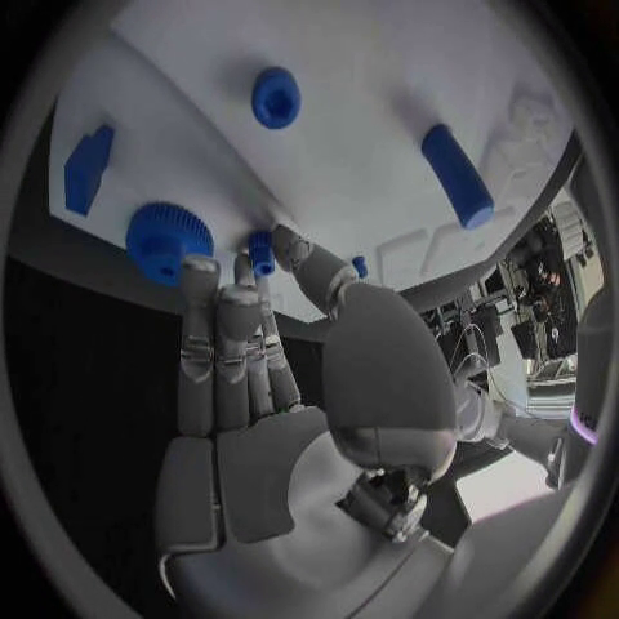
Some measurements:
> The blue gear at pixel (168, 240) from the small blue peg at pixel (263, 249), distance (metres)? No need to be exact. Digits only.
0.06
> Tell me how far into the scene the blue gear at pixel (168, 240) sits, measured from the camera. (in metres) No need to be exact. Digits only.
0.08
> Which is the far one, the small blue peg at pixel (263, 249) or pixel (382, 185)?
small blue peg at pixel (263, 249)
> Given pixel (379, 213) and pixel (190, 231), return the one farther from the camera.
pixel (379, 213)
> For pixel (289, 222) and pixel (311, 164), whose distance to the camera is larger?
pixel (289, 222)
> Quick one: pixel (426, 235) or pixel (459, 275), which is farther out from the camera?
pixel (459, 275)
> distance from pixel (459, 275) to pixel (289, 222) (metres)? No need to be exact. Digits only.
0.38
